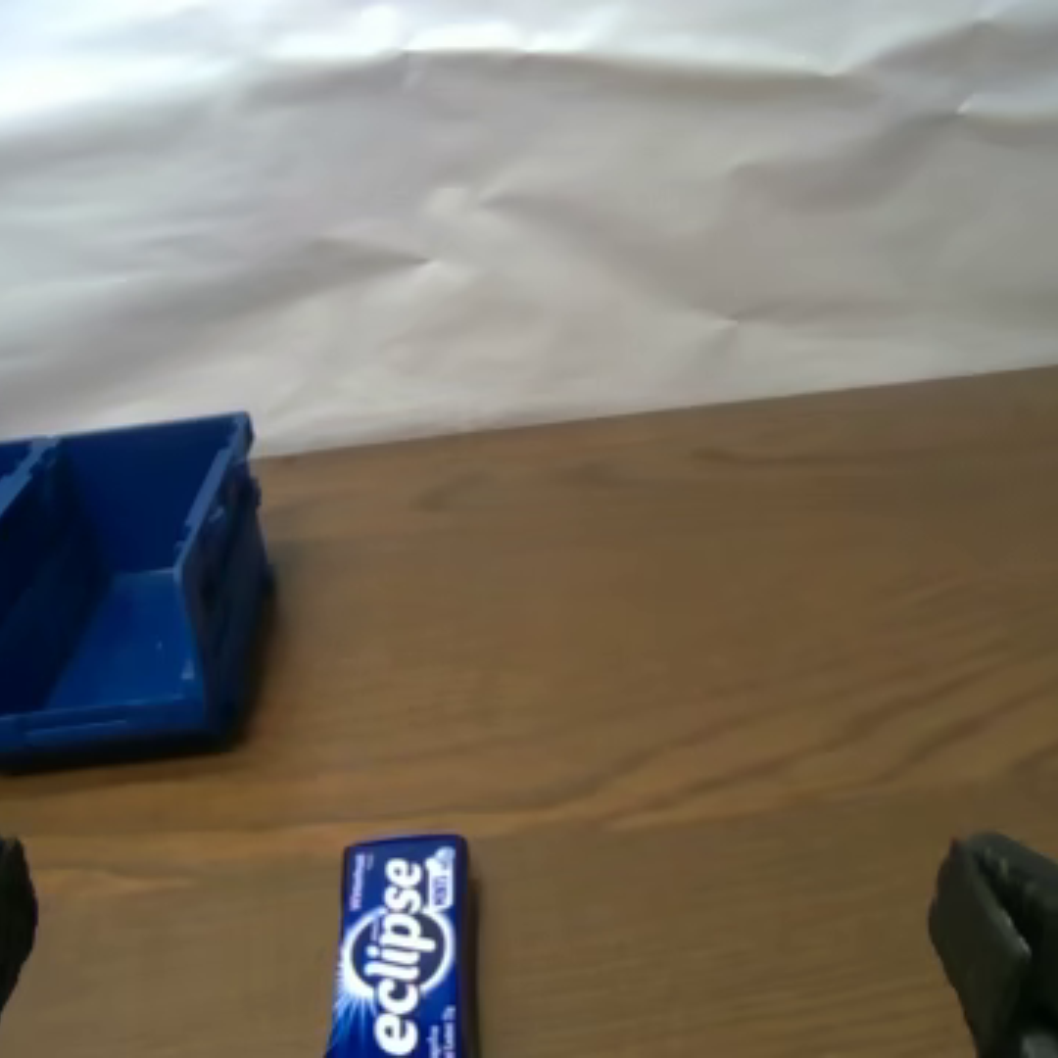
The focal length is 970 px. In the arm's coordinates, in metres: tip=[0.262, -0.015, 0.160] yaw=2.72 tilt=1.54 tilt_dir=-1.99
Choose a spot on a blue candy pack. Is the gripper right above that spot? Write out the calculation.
Blue candy pack: at (407, 915)
Spot straight below the gripper: below the image
Offset right in the image: about -0.043 m
Offset up in the image: about 0.111 m
Image right, in the arm's axes = (cos(yaw), sin(yaw)) = (cos(2.72), sin(2.72)) = (-0.912, 0.409)
Image up, in the arm's axes = (-sin(yaw), cos(yaw)) = (-0.409, -0.912)
Move = offset right * image right + offset up * image up = -0.043 * (-0.912, 0.409) + 0.111 * (-0.409, -0.912) = (-0.006, -0.119) m
Goal = tip + move = (0.262, -0.015) + (-0.006, -0.119) = (0.256, -0.134) m
Length of the move = sqrt((-0.006)^2 + (-0.119)^2) = 0.119 m
Lined up (within 0.02 m)? 0.119 >= 0.02, so no
